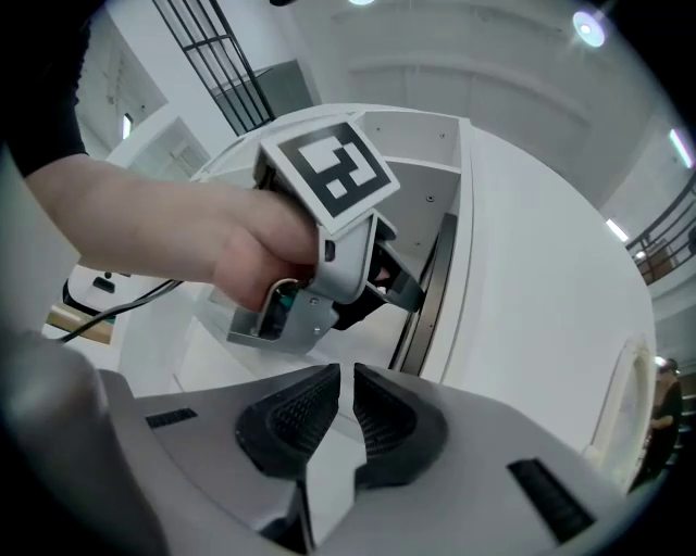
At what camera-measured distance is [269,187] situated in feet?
0.366

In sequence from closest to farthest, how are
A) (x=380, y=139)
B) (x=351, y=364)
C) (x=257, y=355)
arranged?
(x=257, y=355) → (x=351, y=364) → (x=380, y=139)

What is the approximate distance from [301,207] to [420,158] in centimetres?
50.2

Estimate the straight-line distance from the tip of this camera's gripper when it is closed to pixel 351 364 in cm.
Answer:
25.9

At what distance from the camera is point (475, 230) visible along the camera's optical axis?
0.448ft

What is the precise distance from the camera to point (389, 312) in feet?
1.177

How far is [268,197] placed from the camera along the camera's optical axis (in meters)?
0.102

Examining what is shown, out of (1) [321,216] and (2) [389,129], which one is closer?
(1) [321,216]

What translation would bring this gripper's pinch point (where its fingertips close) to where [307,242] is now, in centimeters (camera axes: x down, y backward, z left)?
(-7.8, -0.1, 2.0)

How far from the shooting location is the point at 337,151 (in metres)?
0.098

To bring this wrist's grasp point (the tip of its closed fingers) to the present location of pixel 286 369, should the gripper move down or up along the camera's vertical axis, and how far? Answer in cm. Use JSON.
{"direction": "down", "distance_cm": 2.4}

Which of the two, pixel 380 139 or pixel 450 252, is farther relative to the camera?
pixel 380 139

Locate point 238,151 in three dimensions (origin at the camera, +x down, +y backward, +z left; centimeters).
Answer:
(-46.1, -43.4, 38.5)

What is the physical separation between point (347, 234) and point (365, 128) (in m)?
0.511

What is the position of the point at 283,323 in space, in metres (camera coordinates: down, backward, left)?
(0.033, -0.118, 0.048)

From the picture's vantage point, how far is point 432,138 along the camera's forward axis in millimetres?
335

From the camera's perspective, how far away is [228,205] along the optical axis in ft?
0.309

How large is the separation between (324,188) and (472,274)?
0.137 m

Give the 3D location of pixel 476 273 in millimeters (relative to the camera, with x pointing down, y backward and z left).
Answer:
(-6, -122, -114)

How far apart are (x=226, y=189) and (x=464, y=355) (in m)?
0.214

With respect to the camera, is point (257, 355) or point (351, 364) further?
point (351, 364)

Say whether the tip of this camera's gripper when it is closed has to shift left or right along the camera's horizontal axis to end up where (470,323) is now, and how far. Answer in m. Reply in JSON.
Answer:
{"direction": "right", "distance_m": 0.103}

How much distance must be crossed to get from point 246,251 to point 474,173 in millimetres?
284

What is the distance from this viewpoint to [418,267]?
381mm

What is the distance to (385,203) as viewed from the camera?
0.285m

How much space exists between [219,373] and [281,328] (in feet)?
1.694

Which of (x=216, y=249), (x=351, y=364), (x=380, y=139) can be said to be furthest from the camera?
(x=380, y=139)
